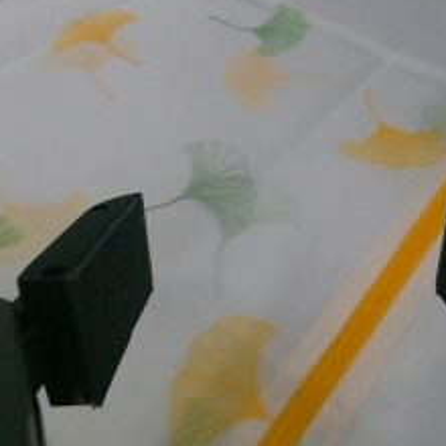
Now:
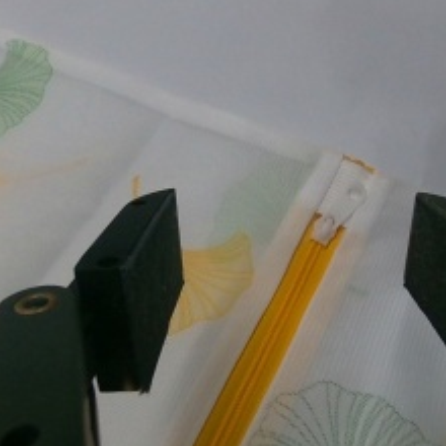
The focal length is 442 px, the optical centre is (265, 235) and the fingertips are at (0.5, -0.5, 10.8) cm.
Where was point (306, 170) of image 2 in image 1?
out of view
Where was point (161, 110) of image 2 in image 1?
[378, 58]
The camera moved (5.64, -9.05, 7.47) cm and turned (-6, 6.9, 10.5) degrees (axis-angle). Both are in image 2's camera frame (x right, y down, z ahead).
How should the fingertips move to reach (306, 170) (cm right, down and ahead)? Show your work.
Same point in image 1: out of view, so can't triangulate
Depth by eye ≈ 16.6 cm
Right of the camera = (x − centre x) × depth / focal length = (306 − 265) × 16.6 / 442 = 1.5 cm
Down from the camera = (y − centre y) × depth / focal length = (170 − 235) × 16.6 / 442 = -2.4 cm
From the fingertips = (right, down, depth) − fingertips = (1.5, -2.4, 16.6) − (0.5, -0.5, 10.8) = (1.0, -1.9, 5.8) cm
Between the fingers? no
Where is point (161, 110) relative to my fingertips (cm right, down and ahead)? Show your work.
Same point in image 1: (378, 58)
Lens distortion: small
Without the rotation = (378, 58) rotated by (6, -6.9, -10.5) degrees = (288, -8)
Disparity in x = 288 − 161 = 127 px
Pixels from centre = 288 − 265 = 23 px
Depth = (focal length × move right − pixels from centre × move ahead) / disparity = (442 × 5.64 − 23 × 7.47) / 127 = (2492.88 − 171.81) / 127 = 2321.07 / 127 = 18.3 cm
Right of the camera = (x − centre x) × depth / focal length = (161 − 265) × 18.3 / 442 = -4.3 cm
Down from the camera = (y − centre y) × depth / focal length = (110 − 235) × 18.3 / 442 = -5.2 cm
From the fingertips = (right, down, depth) − fingertips = (-4.3, -5.2, 18.3) − (0.5, -0.5, 10.8) = (-4.8, -4.7, 7.5) cm
Between the fingers? no
